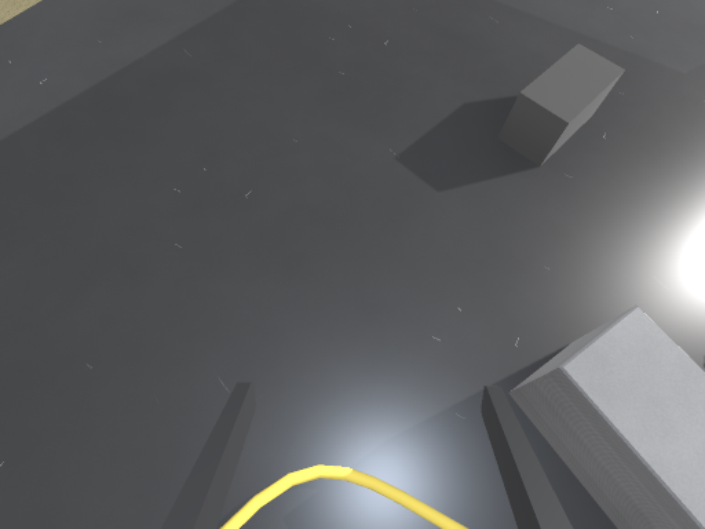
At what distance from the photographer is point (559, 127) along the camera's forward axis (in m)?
0.220

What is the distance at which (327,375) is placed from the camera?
0.183 m

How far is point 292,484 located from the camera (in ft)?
0.523

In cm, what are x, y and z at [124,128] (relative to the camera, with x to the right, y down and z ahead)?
(-13.0, -7.7, 24.1)

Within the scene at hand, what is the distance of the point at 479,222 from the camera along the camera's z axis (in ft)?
0.735

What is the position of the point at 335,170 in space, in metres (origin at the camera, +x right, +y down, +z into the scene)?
(-0.010, -0.053, 0.235)

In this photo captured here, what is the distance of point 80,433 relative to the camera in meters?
0.167

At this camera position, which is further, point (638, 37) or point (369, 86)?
point (638, 37)

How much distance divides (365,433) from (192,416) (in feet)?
0.233

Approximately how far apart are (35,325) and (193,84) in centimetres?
16.2

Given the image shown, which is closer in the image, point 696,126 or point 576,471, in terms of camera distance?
point 576,471

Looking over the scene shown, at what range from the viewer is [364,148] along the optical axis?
0.800 ft

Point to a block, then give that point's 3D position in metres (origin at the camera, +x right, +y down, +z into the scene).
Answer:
(627, 422), at (0.088, 0.050, 0.135)

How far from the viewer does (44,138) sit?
0.235m

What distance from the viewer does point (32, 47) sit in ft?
0.879

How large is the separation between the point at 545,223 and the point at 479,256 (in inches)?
1.75

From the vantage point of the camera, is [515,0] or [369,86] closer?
[369,86]

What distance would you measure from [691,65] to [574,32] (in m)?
0.082
